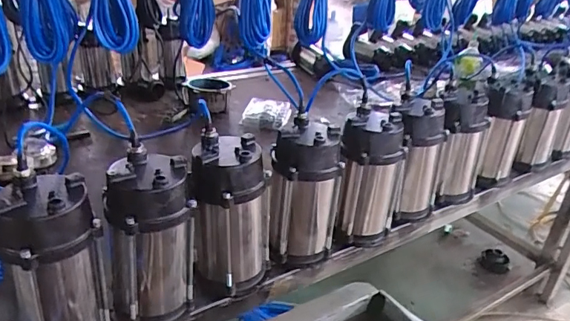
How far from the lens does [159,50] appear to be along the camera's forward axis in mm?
1437

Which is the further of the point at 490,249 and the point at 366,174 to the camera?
the point at 490,249

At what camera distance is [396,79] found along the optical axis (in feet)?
5.519

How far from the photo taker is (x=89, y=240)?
0.610 meters

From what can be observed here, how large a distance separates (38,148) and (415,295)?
1.572 meters

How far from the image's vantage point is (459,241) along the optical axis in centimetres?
211.7

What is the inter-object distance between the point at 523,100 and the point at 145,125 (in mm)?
1034

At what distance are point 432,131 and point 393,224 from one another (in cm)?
21.1

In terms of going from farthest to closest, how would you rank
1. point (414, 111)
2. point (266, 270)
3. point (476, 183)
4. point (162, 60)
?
point (162, 60), point (476, 183), point (414, 111), point (266, 270)

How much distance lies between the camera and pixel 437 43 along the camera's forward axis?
1.963 m

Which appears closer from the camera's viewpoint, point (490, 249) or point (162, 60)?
point (162, 60)

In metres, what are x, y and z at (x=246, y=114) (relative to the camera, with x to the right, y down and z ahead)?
(-0.116, -0.138, 1.396)

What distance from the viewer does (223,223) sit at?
0.731 meters

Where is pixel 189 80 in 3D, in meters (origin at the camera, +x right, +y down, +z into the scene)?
(-0.303, -0.253, 1.466)

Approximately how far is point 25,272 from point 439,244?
1.854 meters

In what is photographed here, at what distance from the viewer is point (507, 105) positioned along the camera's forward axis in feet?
3.443

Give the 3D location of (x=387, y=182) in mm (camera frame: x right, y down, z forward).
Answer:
(194, 42, 880)

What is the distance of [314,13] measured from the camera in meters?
1.018

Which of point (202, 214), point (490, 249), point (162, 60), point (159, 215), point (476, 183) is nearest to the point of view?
point (159, 215)

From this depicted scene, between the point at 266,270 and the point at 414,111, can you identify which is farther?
the point at 414,111

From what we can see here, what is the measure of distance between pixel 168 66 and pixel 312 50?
492mm

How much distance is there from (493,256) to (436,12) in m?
1.190

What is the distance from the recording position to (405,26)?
2090 millimetres
